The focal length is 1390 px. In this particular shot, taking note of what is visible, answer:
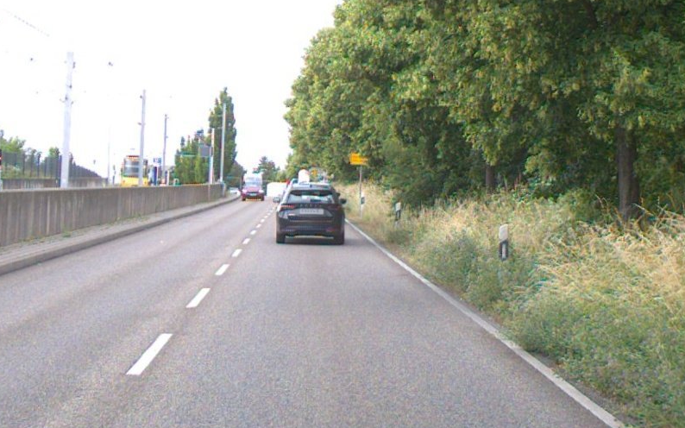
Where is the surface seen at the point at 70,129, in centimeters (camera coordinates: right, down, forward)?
(-1218, -362, 6225)

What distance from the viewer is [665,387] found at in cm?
895

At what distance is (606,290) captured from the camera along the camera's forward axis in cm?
1262

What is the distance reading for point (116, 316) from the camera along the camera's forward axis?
1586cm

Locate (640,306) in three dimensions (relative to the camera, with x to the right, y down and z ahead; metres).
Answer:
(2.52, 0.74, 11.83)

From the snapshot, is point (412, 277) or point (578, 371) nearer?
point (578, 371)

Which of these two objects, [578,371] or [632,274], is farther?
[632,274]

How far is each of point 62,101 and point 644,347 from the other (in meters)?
54.3

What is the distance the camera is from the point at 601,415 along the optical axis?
31.0ft

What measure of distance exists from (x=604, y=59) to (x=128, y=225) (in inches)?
1083

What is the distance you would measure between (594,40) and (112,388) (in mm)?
9106

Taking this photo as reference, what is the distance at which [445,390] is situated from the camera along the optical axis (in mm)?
10543

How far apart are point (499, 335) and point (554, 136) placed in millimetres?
5717

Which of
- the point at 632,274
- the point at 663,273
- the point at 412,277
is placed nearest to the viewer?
the point at 663,273

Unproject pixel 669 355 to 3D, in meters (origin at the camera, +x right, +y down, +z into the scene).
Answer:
(2.21, 0.92, 9.49)

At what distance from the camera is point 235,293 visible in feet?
63.7

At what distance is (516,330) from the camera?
13.5m

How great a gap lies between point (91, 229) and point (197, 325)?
23.0 m

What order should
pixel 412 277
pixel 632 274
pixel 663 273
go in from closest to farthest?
pixel 663 273 < pixel 632 274 < pixel 412 277

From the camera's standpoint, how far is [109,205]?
41990 mm

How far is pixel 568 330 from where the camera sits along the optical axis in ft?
37.8

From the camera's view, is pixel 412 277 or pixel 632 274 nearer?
pixel 632 274

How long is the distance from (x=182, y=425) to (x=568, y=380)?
3.62m
